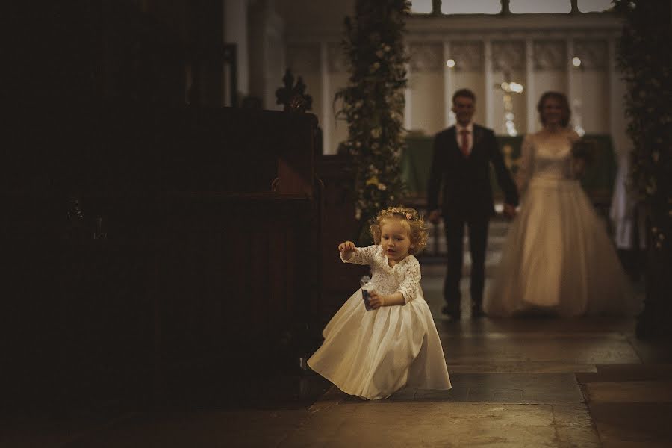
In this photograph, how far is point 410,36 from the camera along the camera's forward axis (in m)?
19.2

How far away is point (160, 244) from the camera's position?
4.56m

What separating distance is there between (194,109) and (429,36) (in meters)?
14.7

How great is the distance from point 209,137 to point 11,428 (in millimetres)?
1749

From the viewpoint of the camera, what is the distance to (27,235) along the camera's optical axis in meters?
4.50

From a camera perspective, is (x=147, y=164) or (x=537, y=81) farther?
(x=537, y=81)

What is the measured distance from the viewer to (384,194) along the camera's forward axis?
23.0ft

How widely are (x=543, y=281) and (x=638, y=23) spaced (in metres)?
2.49

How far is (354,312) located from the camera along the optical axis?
4812 millimetres

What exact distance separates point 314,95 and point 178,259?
1462 centimetres

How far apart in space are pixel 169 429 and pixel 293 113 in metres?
1.94

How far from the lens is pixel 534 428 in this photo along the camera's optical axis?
404cm

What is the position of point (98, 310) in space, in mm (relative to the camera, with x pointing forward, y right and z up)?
(4570, -1012, -371)

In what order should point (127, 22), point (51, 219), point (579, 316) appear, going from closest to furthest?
point (51, 219) < point (579, 316) < point (127, 22)

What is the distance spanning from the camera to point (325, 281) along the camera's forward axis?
25.3 ft

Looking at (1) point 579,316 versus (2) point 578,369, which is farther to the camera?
(1) point 579,316

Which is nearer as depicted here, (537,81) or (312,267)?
(312,267)

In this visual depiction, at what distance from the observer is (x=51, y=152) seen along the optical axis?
486 centimetres

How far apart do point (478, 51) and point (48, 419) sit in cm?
1592

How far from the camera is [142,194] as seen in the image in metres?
4.61

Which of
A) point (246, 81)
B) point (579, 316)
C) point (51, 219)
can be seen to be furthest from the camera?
point (246, 81)

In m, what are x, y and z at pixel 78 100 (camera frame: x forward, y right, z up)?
(4.77, -1.15, 0.55)

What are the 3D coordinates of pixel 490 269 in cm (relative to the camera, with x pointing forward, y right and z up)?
(1299, 187, -56)
